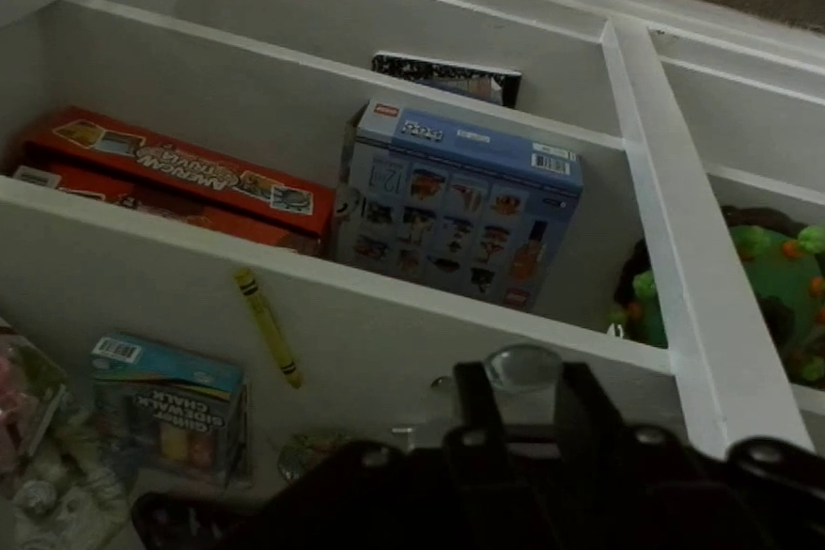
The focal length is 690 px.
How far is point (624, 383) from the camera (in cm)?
38.6
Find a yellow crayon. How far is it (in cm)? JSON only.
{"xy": [243, 276], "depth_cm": 37.3}
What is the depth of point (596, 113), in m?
0.863
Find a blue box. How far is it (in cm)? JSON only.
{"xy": [460, 192], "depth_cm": 57.5}
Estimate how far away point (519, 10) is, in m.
0.823
